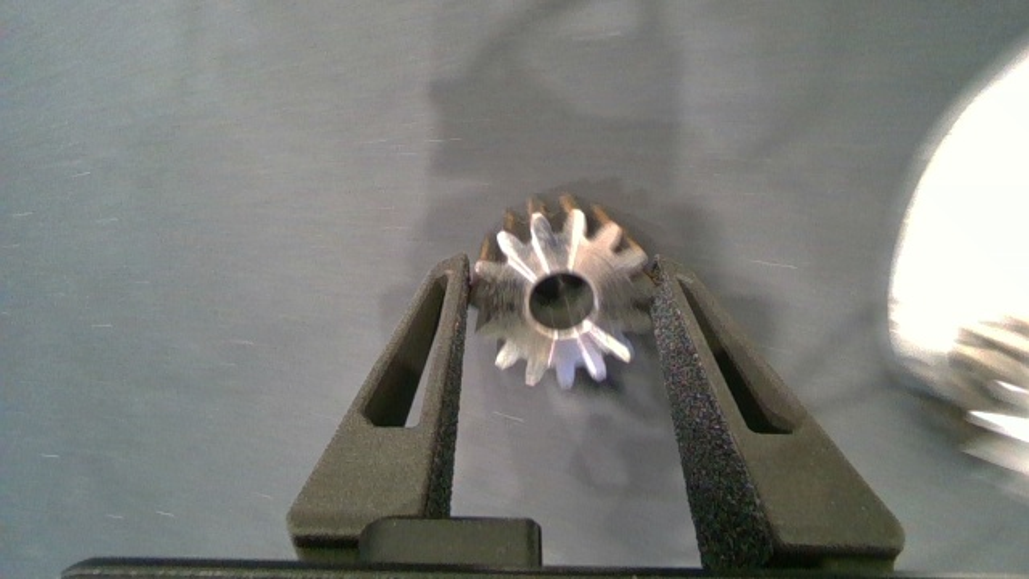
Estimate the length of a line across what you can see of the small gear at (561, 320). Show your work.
Physical size ≈ 3.9 cm
Endpoints: (559, 232), (563, 386)
Size in the image = √((563 − 559)² + (386 − 232)²) = 154 px
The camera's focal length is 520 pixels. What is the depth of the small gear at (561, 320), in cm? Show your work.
Distance from the camera = focal length × physical size ÷ size in the image = 520 × 3.9 ÷ 154 = 13.2 cm
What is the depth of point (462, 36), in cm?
12.7
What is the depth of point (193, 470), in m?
0.17
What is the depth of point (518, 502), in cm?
17.1
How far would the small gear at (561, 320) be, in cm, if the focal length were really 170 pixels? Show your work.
Distance from the camera = focal length × physical size ÷ size in the image = 170 × 3.9 ÷ 154 = 4.3 cm
